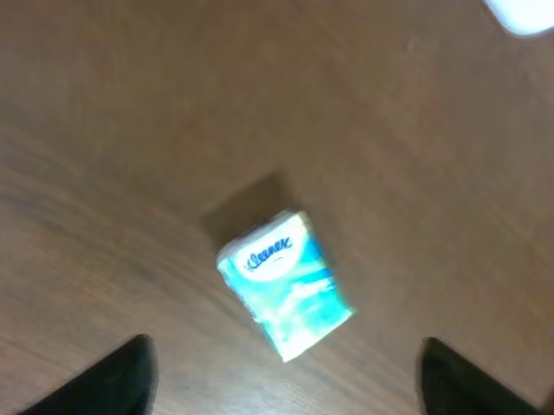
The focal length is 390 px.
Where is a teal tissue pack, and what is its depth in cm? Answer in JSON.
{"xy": [271, 263], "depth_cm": 20.4}
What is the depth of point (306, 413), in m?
0.267
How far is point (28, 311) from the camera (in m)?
0.204
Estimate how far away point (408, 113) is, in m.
0.263
